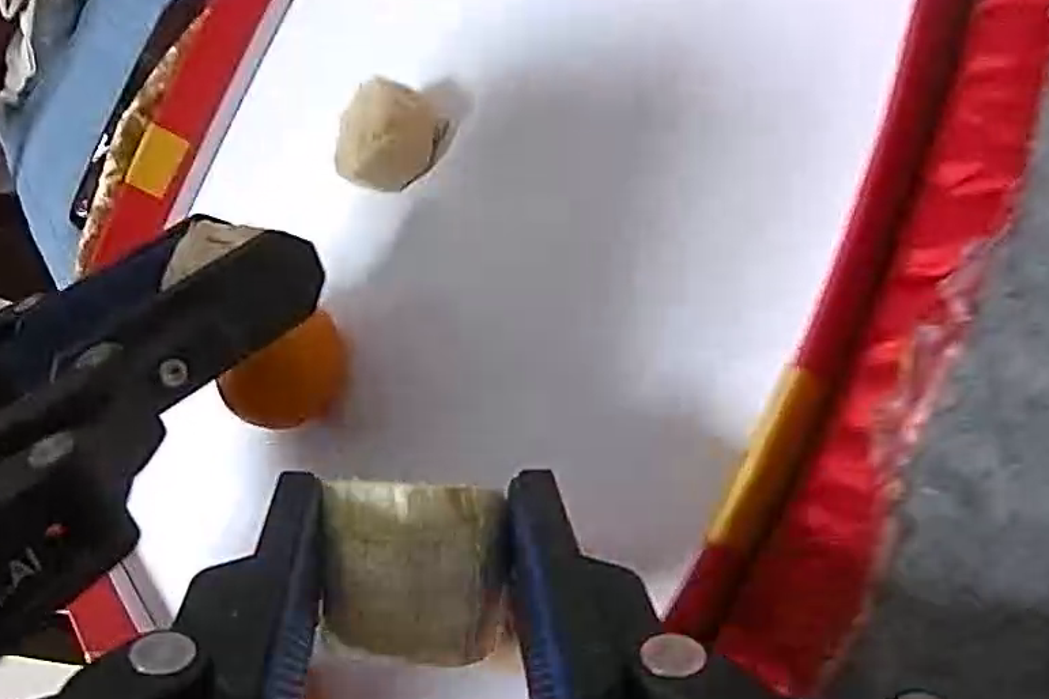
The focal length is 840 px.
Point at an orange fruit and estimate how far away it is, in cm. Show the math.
Position in the image: (291, 382)
Endpoints: (239, 418), (344, 347)
Size in the image = √((344 - 239)² + (418 - 347)²) = 127 px
Physical size ≈ 3.0 cm
Distance = focal length · physical size / size in the image = 840 · 3.0 / 127 = 19.8 cm
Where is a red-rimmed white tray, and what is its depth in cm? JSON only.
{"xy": [691, 64], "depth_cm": 15.6}
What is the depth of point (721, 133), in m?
0.146
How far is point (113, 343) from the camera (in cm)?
13.3
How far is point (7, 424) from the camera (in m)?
0.114
